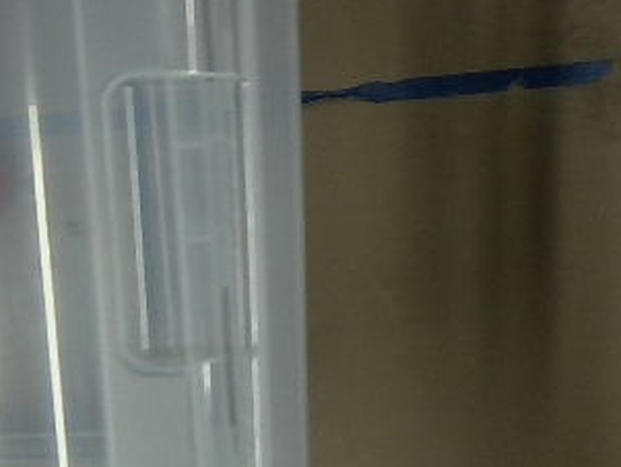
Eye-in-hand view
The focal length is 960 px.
Distance of point column 287, row 197 from the lens?
=> ~0.259 metres.
Distance of point column 289, row 158 from the lens?
=> ~0.255 metres.
Relative to the camera, is point column 275, row 129 nearer than point column 607, row 120?
=> Yep.
Tell me if point column 300, row 201 is nearer to the camera than 0.1 metres.
=> Nope.
Estimate the distance between the camera and point column 407, row 315.
=> ~0.474 metres.
